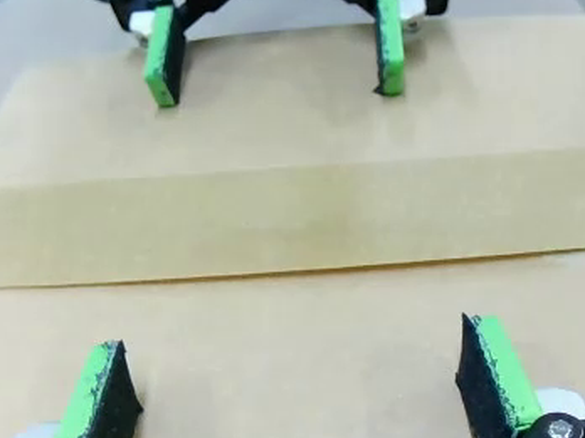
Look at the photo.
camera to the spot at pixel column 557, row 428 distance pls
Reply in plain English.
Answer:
The camera sees the spot at pixel column 557, row 428 at a depth of 0.095 m.
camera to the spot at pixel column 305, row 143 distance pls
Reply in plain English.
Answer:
The camera sees the spot at pixel column 305, row 143 at a depth of 0.221 m.
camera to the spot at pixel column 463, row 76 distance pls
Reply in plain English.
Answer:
The camera sees the spot at pixel column 463, row 76 at a depth of 0.240 m.
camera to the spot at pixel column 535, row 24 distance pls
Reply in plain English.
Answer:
The camera sees the spot at pixel column 535, row 24 at a depth of 0.259 m.
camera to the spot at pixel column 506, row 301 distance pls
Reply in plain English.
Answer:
The camera sees the spot at pixel column 506, row 301 at a depth of 0.158 m.
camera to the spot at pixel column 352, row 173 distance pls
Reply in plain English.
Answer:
The camera sees the spot at pixel column 352, row 173 at a depth of 0.208 m.
